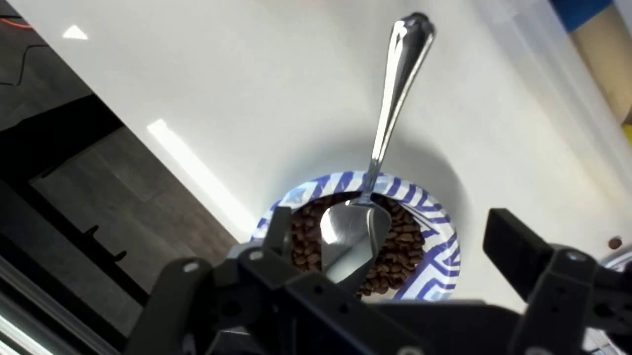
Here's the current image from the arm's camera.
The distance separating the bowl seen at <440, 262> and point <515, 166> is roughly 8.8 centimeters.
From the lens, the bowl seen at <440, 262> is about 25.9 centimeters away.
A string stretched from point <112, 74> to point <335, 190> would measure 16.2 centimeters.
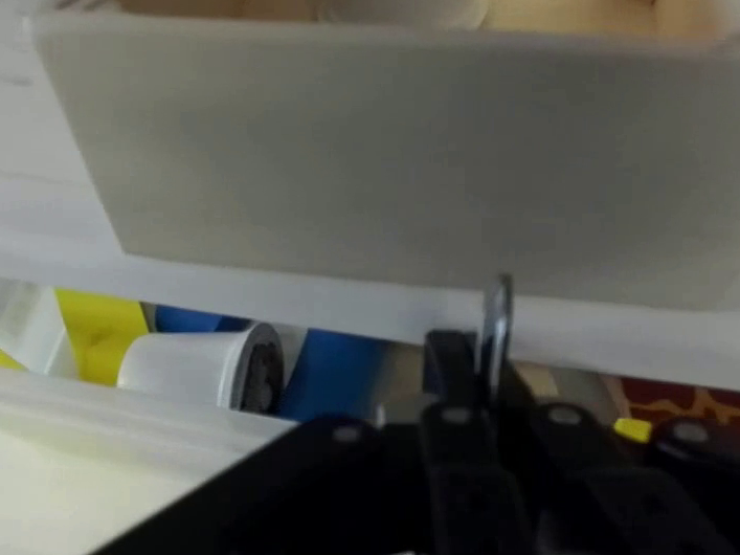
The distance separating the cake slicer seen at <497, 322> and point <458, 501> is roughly 6.4 centimeters.
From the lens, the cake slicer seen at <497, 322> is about 15.6 centimeters away.
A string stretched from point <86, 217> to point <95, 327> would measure 10.9 centimeters.
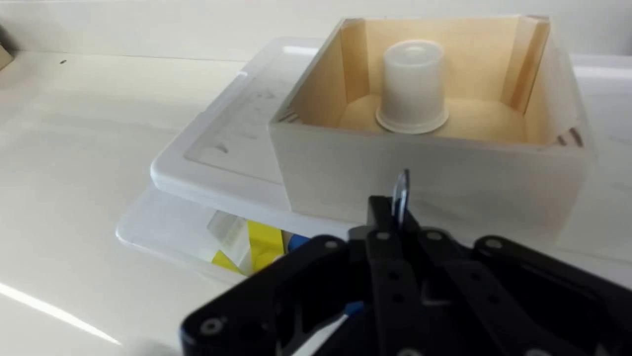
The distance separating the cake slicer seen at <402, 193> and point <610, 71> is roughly 22.4 centimeters.
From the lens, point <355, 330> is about 8.6 centimeters away.
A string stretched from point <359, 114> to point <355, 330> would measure 20.9 centimeters.
